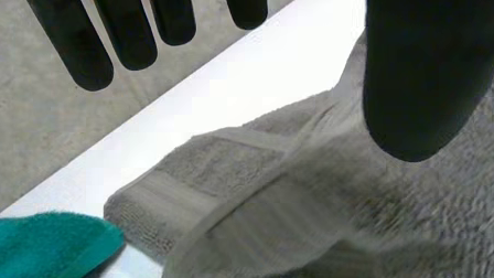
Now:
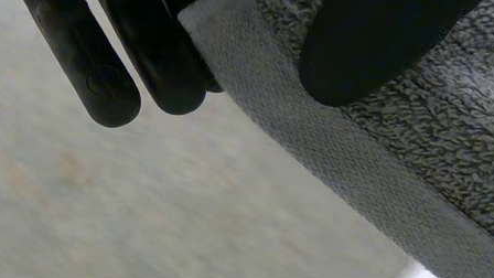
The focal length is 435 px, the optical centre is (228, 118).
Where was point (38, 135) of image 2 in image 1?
out of view
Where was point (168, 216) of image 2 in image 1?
out of view
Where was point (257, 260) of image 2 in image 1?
out of view
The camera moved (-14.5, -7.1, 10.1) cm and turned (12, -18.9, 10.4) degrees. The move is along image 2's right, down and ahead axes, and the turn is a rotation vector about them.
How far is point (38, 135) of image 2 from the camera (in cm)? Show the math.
Match in image 1: out of view, so can't triangulate
Estimated depth ≈ 53.0 cm
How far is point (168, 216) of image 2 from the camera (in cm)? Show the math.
Match in image 1: out of view, so can't triangulate
Estimated depth ≈ 54.3 cm
